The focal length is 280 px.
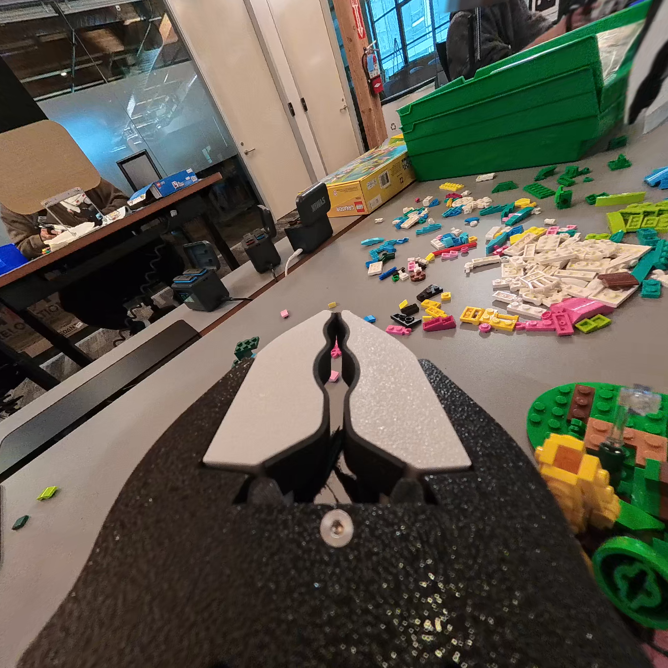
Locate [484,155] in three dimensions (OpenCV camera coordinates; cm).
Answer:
(24.3, -28.8, 45.2)

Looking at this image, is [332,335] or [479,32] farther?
[479,32]

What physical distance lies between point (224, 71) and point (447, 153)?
416.8 cm

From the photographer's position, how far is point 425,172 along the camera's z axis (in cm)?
54.5

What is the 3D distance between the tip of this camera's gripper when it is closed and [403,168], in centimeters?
54.0

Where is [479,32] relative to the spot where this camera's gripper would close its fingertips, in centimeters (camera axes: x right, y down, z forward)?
(67.4, -138.9, 115.8)

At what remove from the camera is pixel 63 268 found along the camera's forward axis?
1.284m

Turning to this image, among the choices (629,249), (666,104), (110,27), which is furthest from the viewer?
(110,27)

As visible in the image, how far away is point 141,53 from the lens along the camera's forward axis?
279.4cm

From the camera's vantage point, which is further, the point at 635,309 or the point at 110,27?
the point at 110,27

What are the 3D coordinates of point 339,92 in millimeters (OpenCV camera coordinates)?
(77, -3705, 4304)

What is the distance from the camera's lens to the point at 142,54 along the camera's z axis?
2.800 metres

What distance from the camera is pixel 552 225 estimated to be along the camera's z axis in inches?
11.31

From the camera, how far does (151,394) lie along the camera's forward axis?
1.027ft

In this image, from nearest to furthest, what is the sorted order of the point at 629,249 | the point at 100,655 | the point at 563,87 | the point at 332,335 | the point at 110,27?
1. the point at 100,655
2. the point at 332,335
3. the point at 629,249
4. the point at 563,87
5. the point at 110,27

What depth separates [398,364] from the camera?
0.305 ft

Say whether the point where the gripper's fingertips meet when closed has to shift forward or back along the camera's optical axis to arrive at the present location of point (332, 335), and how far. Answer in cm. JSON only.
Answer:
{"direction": "back", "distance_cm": 2.7}

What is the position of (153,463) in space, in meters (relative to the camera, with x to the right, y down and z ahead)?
(-0.041, 0.029, 0.064)

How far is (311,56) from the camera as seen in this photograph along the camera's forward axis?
152.76 inches

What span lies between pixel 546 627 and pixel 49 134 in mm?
1680

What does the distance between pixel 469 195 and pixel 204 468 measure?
0.496m

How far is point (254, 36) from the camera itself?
3.376 metres

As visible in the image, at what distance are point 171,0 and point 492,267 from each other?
4510 mm

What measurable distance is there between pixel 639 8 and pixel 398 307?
55.6 centimetres

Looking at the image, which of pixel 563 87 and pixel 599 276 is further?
pixel 563 87

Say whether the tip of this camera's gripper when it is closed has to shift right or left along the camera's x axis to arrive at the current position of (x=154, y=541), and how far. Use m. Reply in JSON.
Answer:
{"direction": "left", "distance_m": 0.033}

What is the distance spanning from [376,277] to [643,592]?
29.8cm
